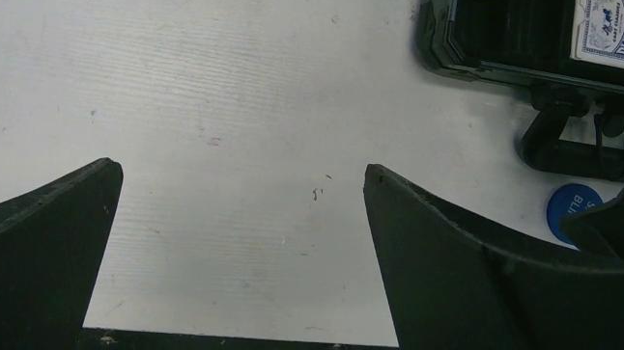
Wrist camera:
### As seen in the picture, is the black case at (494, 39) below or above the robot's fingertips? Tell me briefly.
The black case at (494, 39) appears above the robot's fingertips in the picture.

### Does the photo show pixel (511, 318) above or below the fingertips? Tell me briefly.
Pixel (511, 318) appears below the fingertips in the photo.

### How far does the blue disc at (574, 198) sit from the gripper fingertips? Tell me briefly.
approx 31.8 cm

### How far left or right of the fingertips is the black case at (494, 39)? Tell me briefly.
My estimate is 17.8 cm right.

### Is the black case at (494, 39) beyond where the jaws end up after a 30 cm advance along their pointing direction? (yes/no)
no

